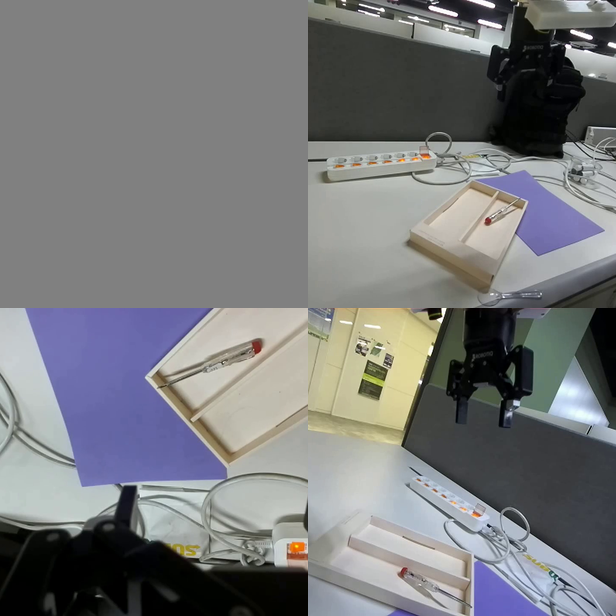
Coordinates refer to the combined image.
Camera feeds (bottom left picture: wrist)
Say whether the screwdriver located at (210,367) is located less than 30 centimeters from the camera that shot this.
No.

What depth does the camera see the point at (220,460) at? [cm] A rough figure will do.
50 centimeters.

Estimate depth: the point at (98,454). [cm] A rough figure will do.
55 centimeters.

